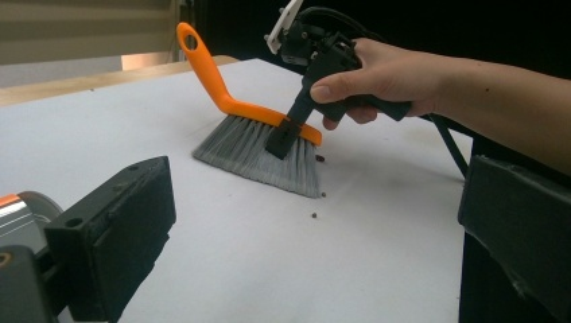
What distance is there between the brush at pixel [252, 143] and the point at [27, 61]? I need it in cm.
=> 147.7 cm
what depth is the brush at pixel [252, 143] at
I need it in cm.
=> 31.9 cm
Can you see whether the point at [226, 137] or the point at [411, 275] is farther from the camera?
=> the point at [226, 137]
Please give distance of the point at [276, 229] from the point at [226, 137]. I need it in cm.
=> 12.3 cm
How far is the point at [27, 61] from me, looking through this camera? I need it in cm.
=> 124.7 cm
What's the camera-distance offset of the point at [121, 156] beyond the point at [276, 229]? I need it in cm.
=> 4.3 cm
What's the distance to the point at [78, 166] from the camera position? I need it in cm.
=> 27.5 cm
